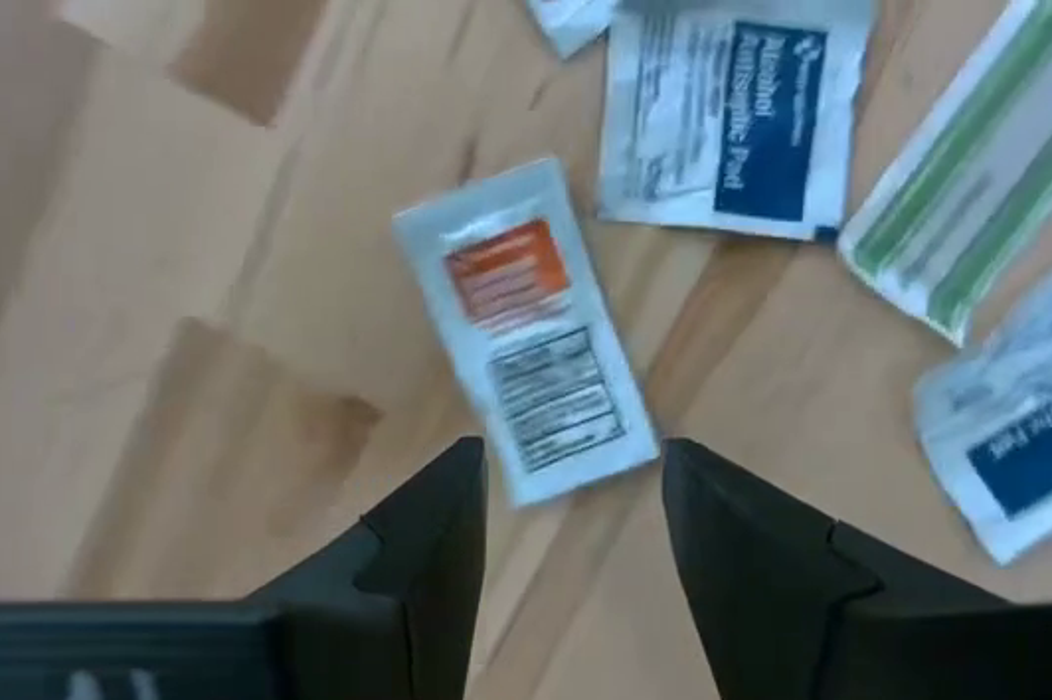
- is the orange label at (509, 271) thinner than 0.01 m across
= nope
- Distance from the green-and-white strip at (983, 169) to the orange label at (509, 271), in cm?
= 10.4
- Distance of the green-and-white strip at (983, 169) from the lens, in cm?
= 13.6
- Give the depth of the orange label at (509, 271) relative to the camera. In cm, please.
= 13.4
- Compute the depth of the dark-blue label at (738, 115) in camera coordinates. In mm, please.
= 130
